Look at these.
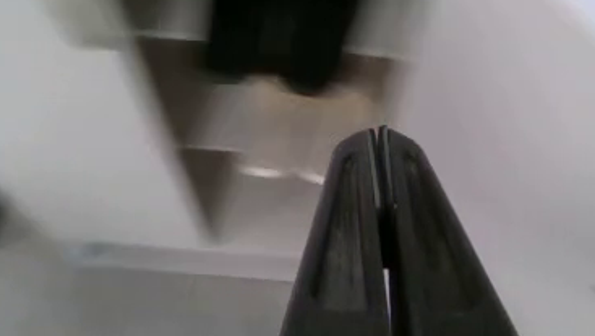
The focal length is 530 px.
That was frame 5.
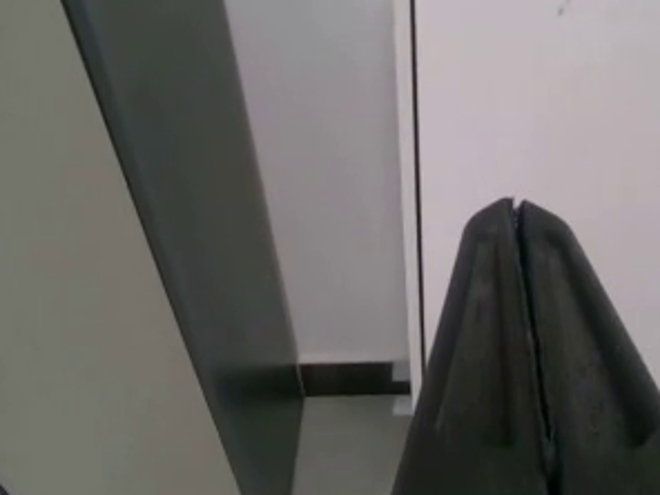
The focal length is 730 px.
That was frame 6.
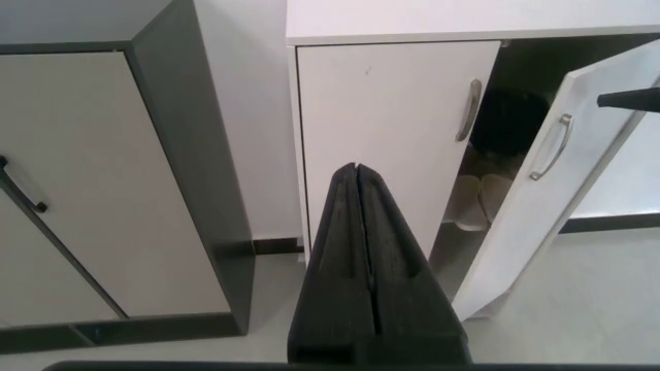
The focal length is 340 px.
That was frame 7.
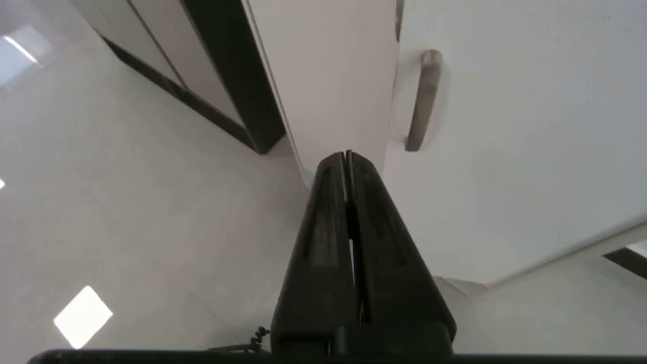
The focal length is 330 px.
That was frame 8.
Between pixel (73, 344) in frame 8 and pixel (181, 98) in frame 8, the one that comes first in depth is pixel (73, 344) in frame 8.
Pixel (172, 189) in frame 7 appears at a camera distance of 494 mm.
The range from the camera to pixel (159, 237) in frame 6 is 527 mm.
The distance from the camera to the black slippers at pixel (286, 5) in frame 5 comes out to 531 mm.
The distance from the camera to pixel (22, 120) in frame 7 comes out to 402 mm.
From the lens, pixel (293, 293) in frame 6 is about 919 mm away.
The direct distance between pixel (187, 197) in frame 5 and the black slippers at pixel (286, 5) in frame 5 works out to 358 mm.
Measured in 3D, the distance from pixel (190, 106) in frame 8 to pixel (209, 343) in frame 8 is 757 mm.
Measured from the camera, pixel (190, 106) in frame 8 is 1140 mm away.
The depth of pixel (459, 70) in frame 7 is 403 mm.
